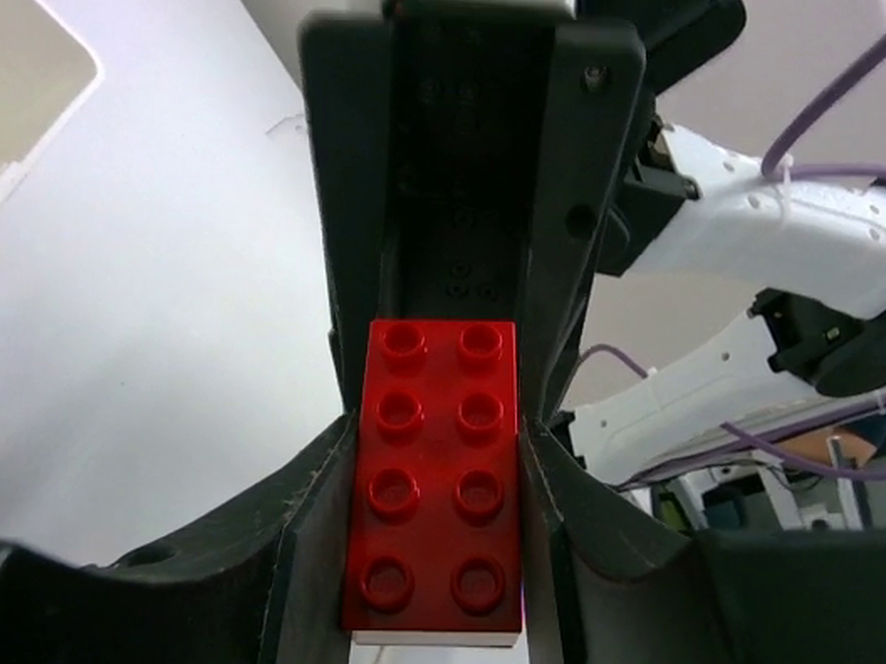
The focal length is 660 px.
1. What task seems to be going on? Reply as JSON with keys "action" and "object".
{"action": "holding", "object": "red toy brick"}
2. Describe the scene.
A red toy brick with two columns of four round studs is held between black gripper fingers. Behind it are a plain white surface, another black gripper-like part and white robot arm segments with purple cables. Some blurry clutter is visible at the lower right.
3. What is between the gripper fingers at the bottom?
A red toy brick
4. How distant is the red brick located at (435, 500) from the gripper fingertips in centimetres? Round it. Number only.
3
